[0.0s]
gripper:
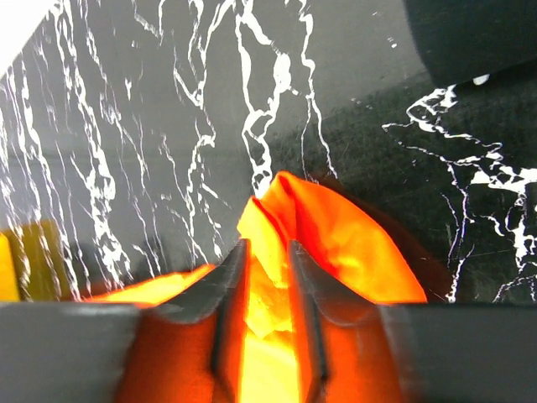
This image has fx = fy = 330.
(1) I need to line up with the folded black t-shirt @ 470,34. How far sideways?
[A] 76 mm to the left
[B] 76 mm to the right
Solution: [B] 76 mm to the right
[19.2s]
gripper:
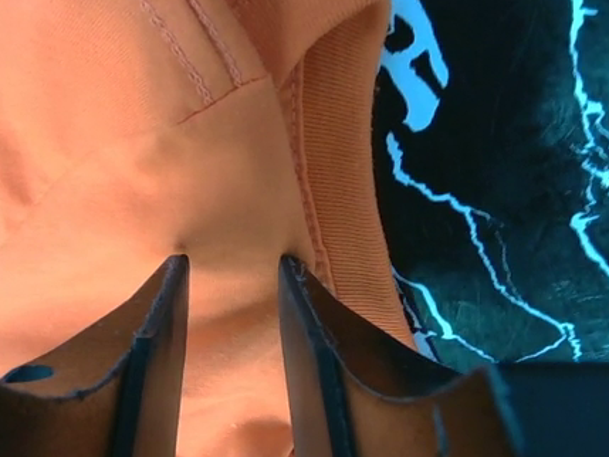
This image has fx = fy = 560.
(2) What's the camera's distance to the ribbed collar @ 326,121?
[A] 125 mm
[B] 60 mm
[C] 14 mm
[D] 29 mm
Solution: [A] 125 mm
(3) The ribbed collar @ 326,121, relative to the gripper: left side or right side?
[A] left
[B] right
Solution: [B] right
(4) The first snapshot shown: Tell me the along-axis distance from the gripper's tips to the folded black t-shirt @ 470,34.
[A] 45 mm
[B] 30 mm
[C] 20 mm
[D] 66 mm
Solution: [A] 45 mm
